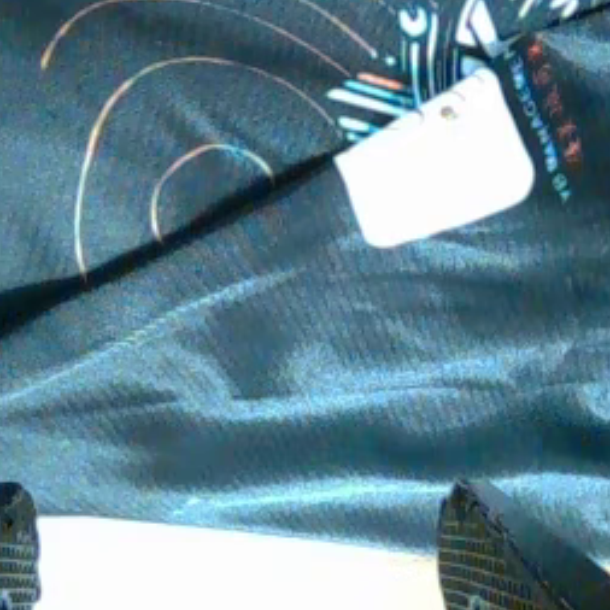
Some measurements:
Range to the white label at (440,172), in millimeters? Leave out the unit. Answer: 156
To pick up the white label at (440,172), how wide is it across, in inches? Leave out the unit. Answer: 1.0
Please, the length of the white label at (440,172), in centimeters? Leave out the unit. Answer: 3.6
